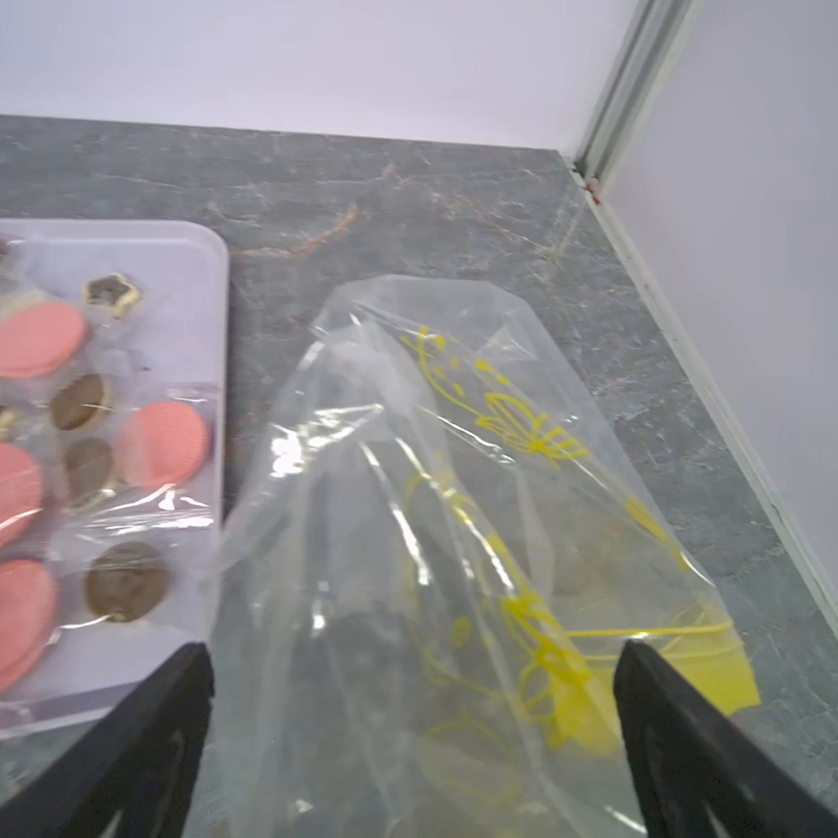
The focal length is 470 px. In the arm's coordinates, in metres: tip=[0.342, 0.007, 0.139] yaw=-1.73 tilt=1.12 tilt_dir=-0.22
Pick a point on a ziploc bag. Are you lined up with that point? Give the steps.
Ziploc bag: pixel (501, 516)
Where the gripper would land if it went straight down: (372, 731)
Offset right in the picture ≈ 0.064 m
Offset up in the picture ≈ 0.090 m
Picture right, in the arm's axes = (cos(yaw), sin(yaw)) = (cos(-1.73), sin(-1.73)) = (-0.159, -0.987)
Picture up, in the arm's axes = (-sin(yaw), cos(yaw)) = (0.987, -0.159)
Move = offset right × picture right + offset up × picture up = 0.064 × (-0.159, -0.987) + 0.090 × (0.987, -0.159) = (0.079, -0.077) m
Target = tip + move = (0.342, 0.007) + (0.079, -0.077) = (0.421, -0.070) m
Distance to move = √(0.079² + (-0.077)²) = 0.110 m
Lined up (within 0.02 m)? 0.110 ≥ 0.02, so no
